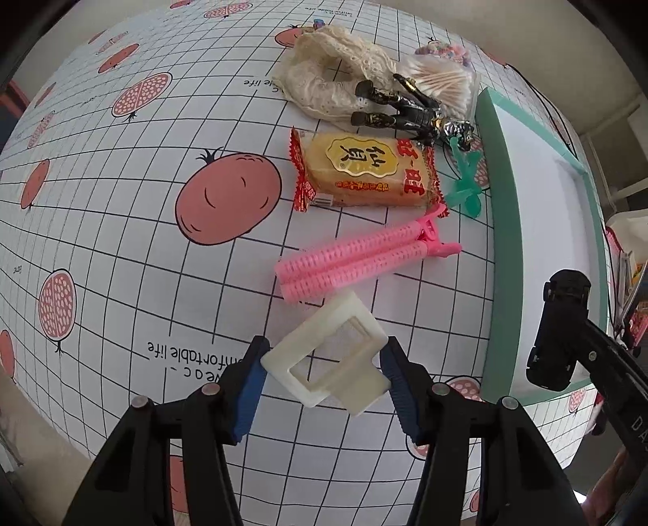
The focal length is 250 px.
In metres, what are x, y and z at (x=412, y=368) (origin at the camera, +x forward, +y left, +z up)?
(0.086, -0.034, -0.036)

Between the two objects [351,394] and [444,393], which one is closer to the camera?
[444,393]

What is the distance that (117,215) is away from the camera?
0.134m

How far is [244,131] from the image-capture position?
0.524ft

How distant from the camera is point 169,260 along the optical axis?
13.9cm

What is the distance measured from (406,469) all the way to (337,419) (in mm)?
83

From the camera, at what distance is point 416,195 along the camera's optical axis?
0.153 metres

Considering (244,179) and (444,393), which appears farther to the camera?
(244,179)

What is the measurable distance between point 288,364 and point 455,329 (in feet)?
0.416

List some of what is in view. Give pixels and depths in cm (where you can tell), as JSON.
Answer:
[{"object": "car", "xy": [561, 324]}, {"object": "lace cloth", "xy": [332, 80]}, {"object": "yellow snack packet", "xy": [365, 172], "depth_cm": 14.4}, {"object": "pink hair clip", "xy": [357, 258], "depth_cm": 14.1}]

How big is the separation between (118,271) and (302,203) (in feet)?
0.452

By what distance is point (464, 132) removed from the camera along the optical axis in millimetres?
169

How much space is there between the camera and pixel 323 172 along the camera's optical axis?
14.2 cm

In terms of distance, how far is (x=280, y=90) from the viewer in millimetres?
170

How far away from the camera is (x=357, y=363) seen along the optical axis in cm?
10.1

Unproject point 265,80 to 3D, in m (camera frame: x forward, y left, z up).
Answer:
(0.170, 0.052, 0.174)

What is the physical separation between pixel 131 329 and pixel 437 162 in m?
0.264

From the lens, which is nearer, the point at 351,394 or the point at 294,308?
the point at 351,394
